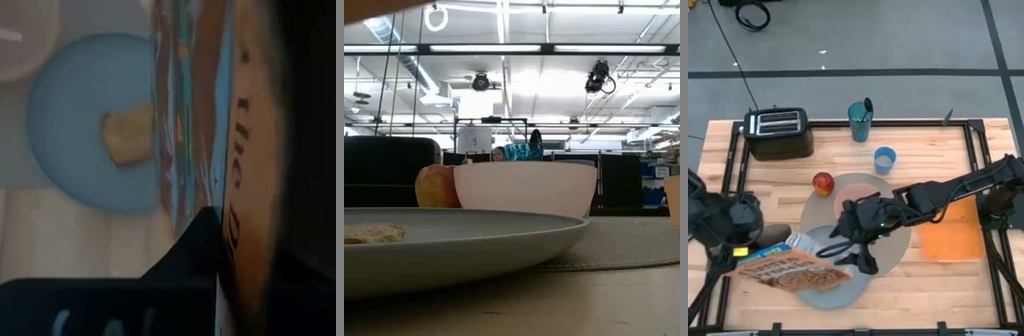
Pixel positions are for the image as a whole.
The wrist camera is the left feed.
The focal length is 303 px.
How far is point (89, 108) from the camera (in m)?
0.429
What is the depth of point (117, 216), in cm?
42.1
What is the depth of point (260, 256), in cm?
6.7
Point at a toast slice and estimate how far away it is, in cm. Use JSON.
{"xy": [125, 135], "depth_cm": 43.3}
